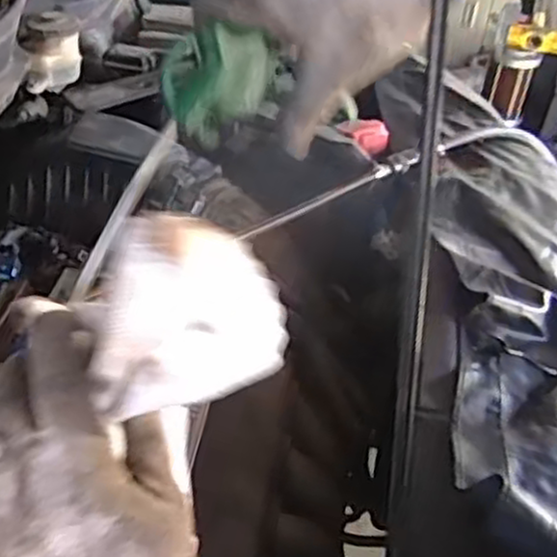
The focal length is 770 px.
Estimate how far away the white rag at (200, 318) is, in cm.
35.8
